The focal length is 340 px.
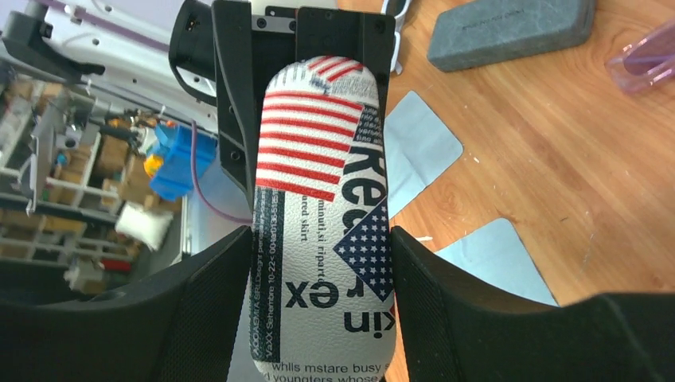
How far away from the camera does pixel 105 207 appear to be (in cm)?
401.5

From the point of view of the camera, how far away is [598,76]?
30.0 cm

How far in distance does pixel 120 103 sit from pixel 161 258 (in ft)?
12.039

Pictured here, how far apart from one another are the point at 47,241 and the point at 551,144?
215.58 inches

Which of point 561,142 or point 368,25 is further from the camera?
point 561,142

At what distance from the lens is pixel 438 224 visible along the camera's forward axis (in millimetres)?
379

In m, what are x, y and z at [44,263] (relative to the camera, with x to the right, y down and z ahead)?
(-3.597, 0.927, 4.202)

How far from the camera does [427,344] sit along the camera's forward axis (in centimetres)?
9.1

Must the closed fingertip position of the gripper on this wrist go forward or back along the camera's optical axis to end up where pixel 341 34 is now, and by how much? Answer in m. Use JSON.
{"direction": "forward", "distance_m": 0.063}

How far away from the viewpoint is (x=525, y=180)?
32.3 cm

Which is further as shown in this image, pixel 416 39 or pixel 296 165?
pixel 416 39

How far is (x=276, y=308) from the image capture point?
0.125 metres

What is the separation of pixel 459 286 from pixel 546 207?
27.2cm

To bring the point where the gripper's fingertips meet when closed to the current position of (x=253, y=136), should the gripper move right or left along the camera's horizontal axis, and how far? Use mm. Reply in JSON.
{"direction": "left", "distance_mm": 35}

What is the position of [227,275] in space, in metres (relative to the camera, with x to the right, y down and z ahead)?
(-0.035, 0.028, 0.112)

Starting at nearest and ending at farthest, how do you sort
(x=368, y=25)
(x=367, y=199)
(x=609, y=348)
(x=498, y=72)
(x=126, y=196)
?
(x=609, y=348), (x=367, y=199), (x=368, y=25), (x=498, y=72), (x=126, y=196)

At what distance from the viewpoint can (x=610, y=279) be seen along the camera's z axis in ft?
0.840

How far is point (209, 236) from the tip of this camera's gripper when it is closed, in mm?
784

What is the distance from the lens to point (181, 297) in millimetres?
80

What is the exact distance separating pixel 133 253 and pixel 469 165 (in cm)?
523.6

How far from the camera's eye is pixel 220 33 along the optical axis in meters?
0.187

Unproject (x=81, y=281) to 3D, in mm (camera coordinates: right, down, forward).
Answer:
(-3277, 1197, 4394)

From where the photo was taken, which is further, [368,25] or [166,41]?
[166,41]

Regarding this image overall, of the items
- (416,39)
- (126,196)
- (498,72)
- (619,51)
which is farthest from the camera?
(126,196)

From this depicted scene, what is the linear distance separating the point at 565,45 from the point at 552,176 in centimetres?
12.8

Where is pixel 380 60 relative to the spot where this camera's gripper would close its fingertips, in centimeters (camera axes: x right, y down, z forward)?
(3.4, -9.9, 6.1)

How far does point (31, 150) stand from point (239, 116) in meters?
0.841
